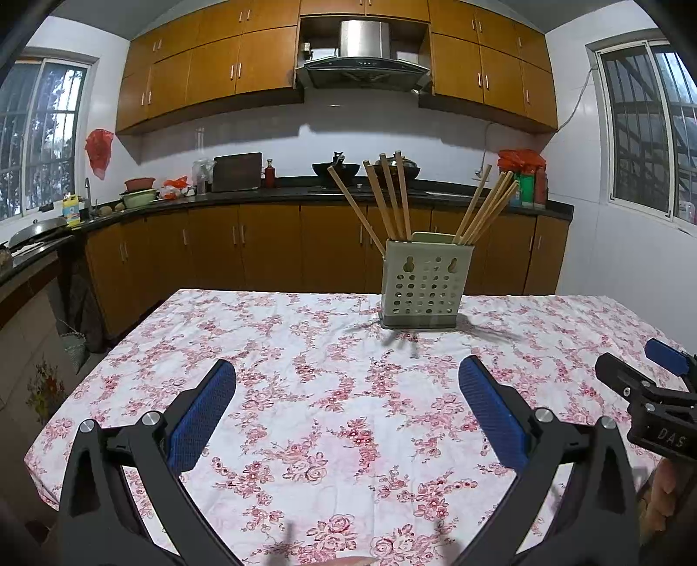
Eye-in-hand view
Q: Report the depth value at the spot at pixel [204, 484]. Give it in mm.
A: Roughly 159 mm
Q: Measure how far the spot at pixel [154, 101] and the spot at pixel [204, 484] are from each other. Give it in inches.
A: Roughly 93.8 in
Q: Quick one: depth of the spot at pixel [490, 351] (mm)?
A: Roughly 361 mm
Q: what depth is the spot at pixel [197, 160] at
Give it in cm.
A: Roughly 185.0 cm
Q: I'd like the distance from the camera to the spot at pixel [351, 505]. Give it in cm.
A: Roughly 16.1 cm
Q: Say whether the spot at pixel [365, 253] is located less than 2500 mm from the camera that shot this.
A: Yes
